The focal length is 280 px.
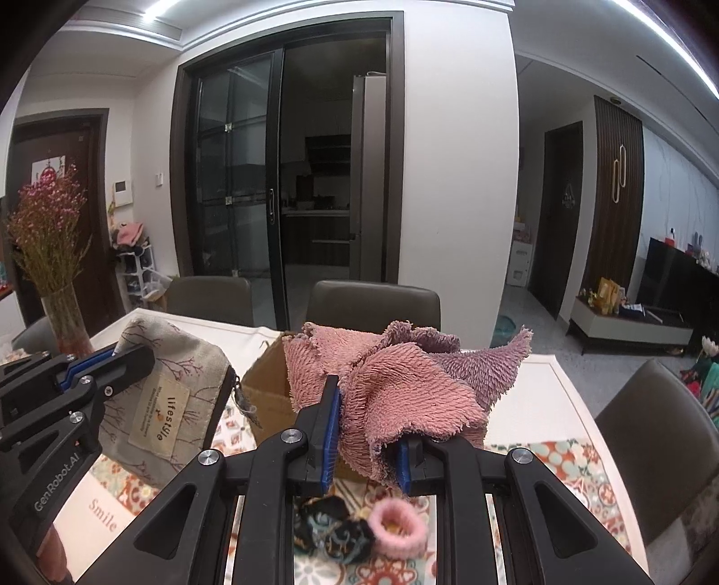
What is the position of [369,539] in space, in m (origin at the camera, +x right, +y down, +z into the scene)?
(0.006, 0.239, 0.217)

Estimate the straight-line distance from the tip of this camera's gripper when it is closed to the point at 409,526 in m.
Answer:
0.240

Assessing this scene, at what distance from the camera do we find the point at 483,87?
37.37 inches

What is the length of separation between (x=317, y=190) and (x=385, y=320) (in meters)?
3.311

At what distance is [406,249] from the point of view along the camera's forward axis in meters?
1.394

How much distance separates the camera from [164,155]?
52.71 inches

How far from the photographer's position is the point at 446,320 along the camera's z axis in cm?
151.6

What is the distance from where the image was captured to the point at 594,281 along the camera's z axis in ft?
6.102

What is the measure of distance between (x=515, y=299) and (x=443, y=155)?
231.1cm

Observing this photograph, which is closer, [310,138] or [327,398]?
[327,398]

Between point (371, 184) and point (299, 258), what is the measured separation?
2283 mm

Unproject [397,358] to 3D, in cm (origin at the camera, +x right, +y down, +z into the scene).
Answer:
(1.3, 1.8, 10.2)

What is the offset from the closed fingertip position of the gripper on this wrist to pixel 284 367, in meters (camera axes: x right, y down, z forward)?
(-0.131, 0.057, 0.303)

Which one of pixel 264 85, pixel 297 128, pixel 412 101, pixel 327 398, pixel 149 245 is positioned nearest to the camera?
pixel 327 398

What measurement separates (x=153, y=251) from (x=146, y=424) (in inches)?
88.27

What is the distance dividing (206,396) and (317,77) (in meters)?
3.280

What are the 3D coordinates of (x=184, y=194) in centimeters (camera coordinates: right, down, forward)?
(-126.4, -81.4, 153.2)

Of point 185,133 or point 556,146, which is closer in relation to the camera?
point 185,133

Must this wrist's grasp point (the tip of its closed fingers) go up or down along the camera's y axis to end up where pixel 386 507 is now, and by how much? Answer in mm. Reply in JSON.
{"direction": "down", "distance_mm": 191}

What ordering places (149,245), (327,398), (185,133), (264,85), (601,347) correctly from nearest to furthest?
1. (327,398)
2. (264,85)
3. (185,133)
4. (149,245)
5. (601,347)

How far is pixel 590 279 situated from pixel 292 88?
12.255ft

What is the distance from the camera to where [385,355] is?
106 mm

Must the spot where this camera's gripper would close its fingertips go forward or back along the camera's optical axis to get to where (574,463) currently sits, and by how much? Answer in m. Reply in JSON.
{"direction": "forward", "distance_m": 0.188}

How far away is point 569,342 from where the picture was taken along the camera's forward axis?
2013 millimetres

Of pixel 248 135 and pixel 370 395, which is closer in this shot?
pixel 370 395

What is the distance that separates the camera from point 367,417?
95 millimetres

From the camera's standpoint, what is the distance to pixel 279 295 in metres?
1.741
